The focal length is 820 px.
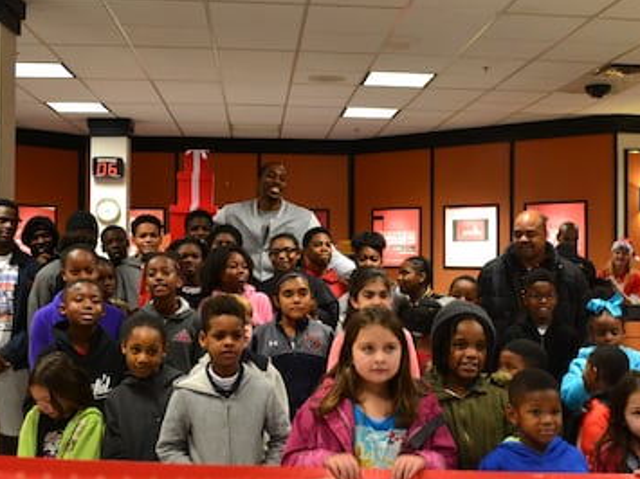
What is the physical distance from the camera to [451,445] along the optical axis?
95.5 inches

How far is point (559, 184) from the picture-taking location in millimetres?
10661

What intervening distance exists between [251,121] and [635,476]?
9.63 m

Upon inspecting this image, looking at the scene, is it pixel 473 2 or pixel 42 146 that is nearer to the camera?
pixel 473 2

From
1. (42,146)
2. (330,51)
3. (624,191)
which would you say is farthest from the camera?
(42,146)

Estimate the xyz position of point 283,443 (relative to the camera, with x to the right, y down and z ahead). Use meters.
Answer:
(-0.12, 0.72, 2.90)

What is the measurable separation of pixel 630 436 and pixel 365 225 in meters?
10.6

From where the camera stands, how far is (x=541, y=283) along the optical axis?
3.83 m

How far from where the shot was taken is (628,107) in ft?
31.6

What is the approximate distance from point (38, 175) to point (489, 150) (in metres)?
6.62

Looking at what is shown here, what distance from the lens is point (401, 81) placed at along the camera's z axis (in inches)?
330

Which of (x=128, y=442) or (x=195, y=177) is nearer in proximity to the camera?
(x=128, y=442)

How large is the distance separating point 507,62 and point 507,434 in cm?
531

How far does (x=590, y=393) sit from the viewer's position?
3.22m

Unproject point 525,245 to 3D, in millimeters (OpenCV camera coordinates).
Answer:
(1039, 32, 4053)

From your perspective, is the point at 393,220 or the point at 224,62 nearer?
the point at 224,62

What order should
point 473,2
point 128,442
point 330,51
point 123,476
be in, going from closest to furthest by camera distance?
point 123,476, point 128,442, point 473,2, point 330,51

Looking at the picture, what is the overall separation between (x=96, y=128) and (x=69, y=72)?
10.6ft

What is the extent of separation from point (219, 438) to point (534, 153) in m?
8.93

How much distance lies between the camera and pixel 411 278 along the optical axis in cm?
474

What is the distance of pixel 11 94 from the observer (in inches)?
239

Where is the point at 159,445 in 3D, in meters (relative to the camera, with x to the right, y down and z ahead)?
(-0.53, 0.68, 2.75)

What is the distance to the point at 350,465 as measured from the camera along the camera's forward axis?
6.91 feet
